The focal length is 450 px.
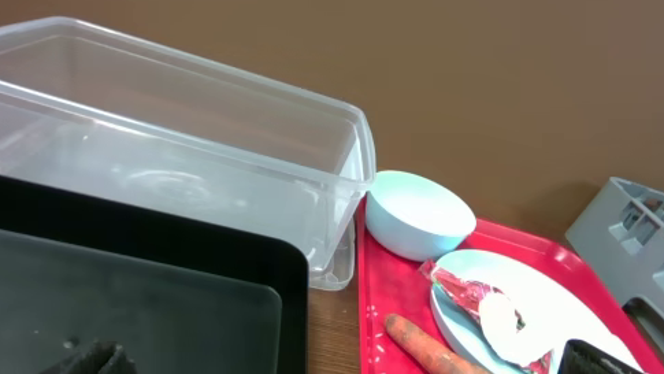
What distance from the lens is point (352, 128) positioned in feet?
1.57

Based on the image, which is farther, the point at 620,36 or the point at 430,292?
the point at 620,36

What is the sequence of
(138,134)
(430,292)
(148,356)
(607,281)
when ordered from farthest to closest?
(607,281)
(430,292)
(138,134)
(148,356)

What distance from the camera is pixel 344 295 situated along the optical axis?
374 mm

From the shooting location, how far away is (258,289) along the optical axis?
350mm

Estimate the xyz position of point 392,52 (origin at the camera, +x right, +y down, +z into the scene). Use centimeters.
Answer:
(7.6, -16.8, 56.3)

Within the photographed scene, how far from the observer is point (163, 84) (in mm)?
474

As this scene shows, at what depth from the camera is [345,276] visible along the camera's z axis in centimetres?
38.0

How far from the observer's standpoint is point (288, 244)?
340 mm

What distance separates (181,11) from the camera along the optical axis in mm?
552

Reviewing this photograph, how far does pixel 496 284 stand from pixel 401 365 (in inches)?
7.06

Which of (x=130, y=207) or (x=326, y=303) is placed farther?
(x=326, y=303)

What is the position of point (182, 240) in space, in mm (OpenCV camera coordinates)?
(-112, 40, 336)

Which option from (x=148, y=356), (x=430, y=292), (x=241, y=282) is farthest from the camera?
(x=430, y=292)

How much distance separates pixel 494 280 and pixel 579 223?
0.760 ft

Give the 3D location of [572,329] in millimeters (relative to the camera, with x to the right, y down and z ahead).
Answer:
(236, 139, 420)

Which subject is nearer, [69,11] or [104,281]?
[104,281]

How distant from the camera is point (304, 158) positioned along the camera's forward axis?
51.3 cm

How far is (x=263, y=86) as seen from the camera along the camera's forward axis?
0.47 m

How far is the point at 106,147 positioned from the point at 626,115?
61.9cm

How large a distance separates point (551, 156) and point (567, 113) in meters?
0.07

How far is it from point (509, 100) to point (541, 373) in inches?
14.26

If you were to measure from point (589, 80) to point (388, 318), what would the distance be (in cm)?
43.5
